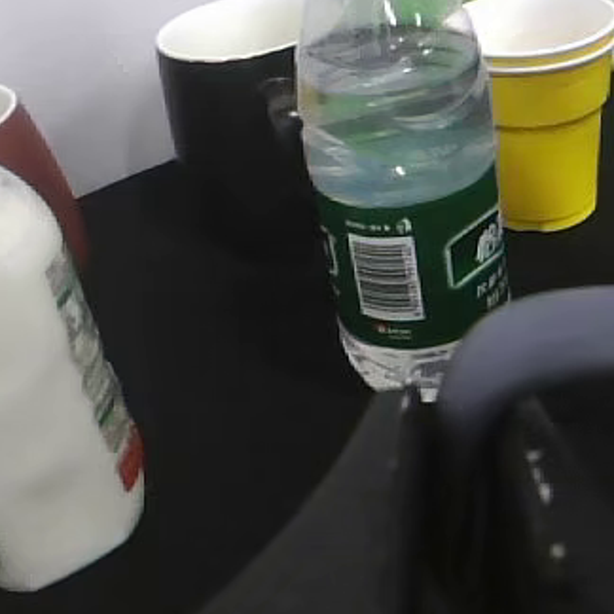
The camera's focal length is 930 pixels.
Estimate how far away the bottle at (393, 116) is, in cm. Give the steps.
Physical size ≈ 5.5 cm
Opposite edges: (304, 128), (490, 105)
Size in pixels = √((490 − 304)² + (128 − 105)²) = 187 px
Distance = focal length × physical size ÷ size in pixels = 930 × 5.5 ÷ 187 = 27.4 cm
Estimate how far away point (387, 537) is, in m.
0.082
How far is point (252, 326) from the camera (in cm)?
34.9
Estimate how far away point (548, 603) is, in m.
0.072
